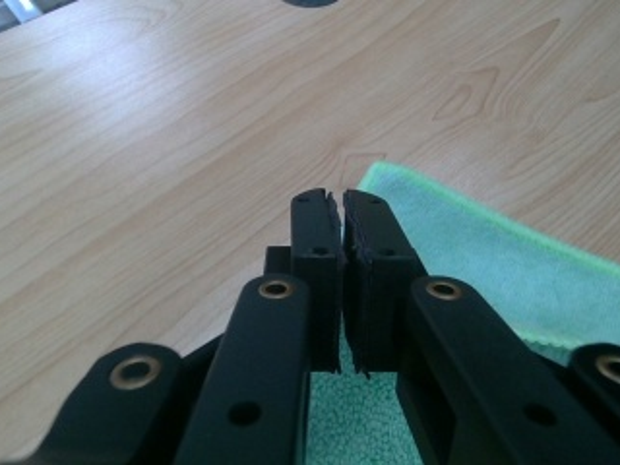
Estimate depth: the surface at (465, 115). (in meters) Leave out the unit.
0.227
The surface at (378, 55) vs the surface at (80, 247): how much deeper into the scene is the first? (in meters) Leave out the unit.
0.068
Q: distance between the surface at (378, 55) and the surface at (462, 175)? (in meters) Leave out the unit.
0.094
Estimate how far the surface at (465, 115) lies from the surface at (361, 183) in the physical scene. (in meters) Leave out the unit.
0.080
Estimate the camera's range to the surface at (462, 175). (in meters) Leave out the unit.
0.207
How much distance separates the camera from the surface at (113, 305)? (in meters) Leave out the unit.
0.168
